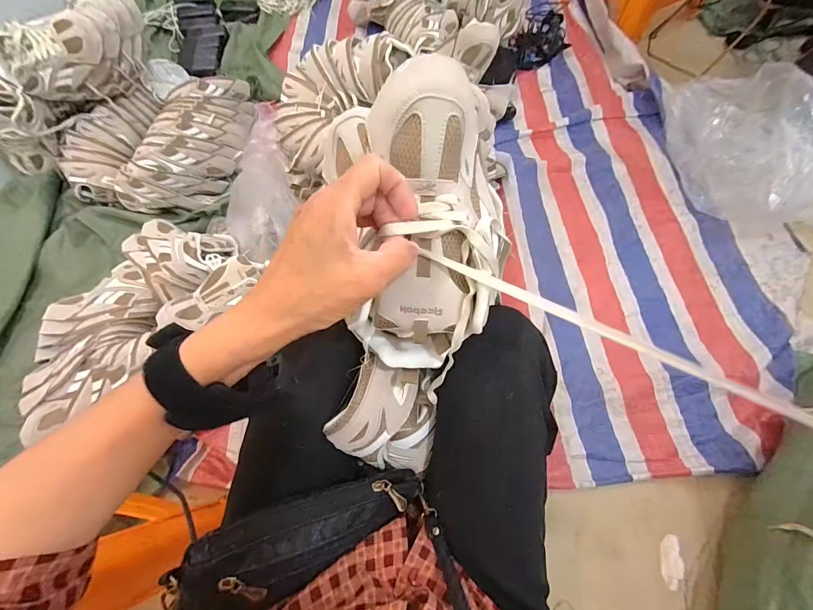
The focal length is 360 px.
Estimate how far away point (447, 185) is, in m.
0.249
